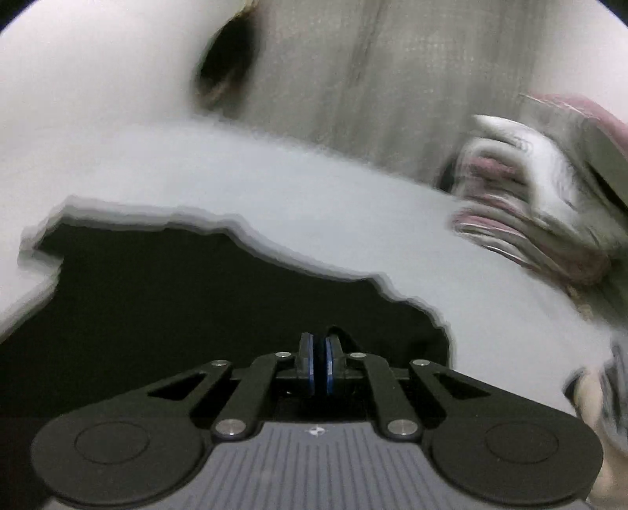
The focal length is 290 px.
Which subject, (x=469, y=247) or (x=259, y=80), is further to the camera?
(x=259, y=80)

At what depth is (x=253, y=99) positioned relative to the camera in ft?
7.070

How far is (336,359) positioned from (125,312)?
7.31 inches

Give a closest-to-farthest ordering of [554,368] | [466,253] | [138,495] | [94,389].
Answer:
[138,495] → [94,389] → [554,368] → [466,253]

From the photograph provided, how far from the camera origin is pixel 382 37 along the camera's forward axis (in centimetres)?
166.7

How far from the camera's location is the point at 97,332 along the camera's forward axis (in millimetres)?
171

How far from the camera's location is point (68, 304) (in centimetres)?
17.8

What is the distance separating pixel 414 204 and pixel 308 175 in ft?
1.004

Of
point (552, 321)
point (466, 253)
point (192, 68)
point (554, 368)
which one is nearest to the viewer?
point (554, 368)

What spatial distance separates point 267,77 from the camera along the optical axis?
2043 millimetres

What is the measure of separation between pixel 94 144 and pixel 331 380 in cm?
94.7

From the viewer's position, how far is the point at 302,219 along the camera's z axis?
461mm

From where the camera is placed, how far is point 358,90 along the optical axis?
1920 millimetres

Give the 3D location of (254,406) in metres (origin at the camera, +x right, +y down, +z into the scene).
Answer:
(-0.015, 0.032, 0.064)

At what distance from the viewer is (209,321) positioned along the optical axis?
0.719 ft

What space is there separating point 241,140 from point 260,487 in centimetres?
116.6

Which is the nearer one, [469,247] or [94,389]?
[94,389]

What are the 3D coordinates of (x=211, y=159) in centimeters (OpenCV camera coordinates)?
(-26.5, -28.7, 66.8)

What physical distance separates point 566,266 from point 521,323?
41.4cm

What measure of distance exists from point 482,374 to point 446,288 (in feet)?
0.538

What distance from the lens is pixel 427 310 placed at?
1.024ft

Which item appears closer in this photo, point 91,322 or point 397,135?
point 91,322

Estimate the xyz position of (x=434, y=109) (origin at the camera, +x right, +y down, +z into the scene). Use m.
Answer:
(0.875, -1.222, 1.815)
